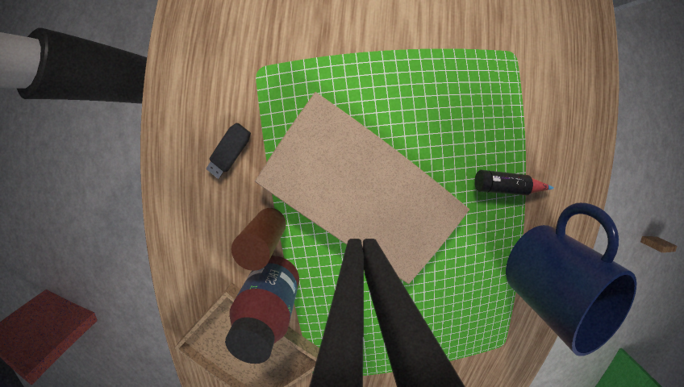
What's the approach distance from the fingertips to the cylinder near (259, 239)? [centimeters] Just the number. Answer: 4.1
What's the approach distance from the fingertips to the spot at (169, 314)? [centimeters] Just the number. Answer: 10.0
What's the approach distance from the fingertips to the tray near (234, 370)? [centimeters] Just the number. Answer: 9.7
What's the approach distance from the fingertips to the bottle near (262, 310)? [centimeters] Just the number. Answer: 2.8
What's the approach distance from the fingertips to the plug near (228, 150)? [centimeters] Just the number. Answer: 9.3
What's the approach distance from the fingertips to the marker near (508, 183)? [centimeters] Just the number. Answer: 8.6
